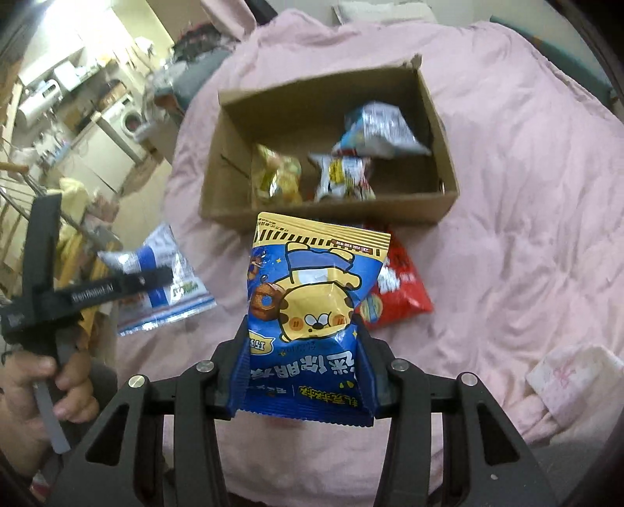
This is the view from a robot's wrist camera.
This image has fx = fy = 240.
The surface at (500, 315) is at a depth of 7 inches.
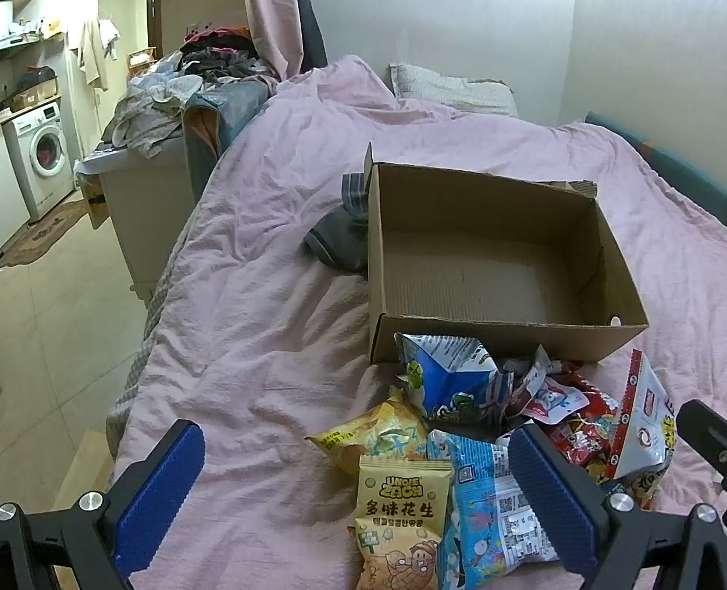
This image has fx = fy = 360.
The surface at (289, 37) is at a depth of 38 inches.
